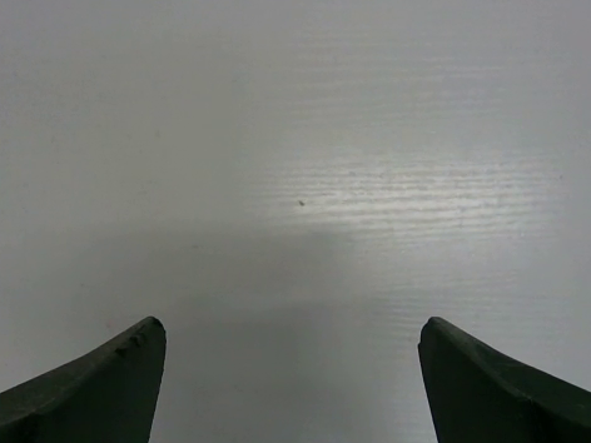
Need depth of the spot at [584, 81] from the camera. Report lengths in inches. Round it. 9 inches
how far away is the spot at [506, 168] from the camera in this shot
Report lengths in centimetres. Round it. 23 centimetres
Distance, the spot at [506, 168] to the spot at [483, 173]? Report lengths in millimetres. 11 millimetres
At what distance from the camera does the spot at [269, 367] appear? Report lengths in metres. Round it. 0.24 metres
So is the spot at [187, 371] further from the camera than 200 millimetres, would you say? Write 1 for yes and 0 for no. 1
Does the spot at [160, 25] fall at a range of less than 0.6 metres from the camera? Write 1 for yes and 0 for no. 1
